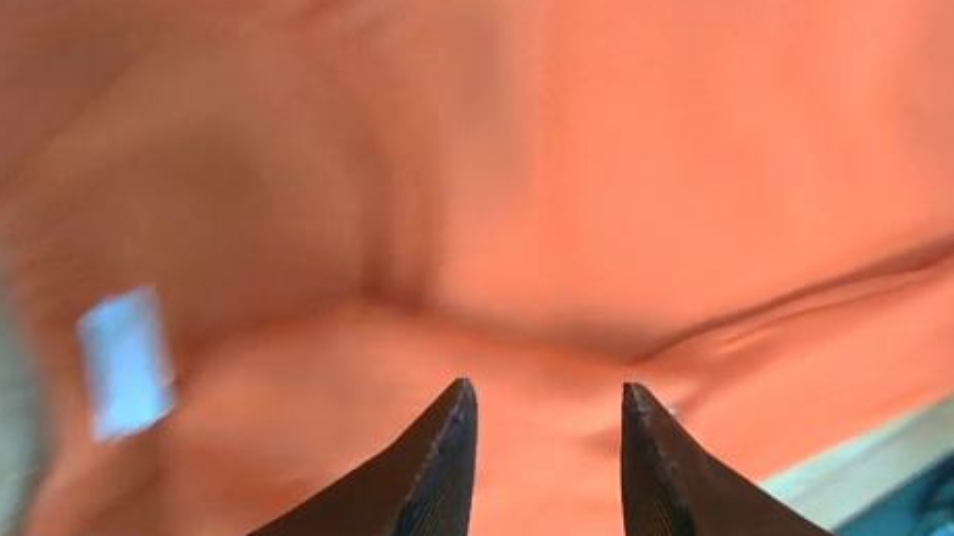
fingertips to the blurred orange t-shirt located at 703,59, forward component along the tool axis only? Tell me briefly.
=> Something like 10.2cm.
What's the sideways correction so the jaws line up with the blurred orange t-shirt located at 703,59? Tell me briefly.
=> Should be 4.0cm right.
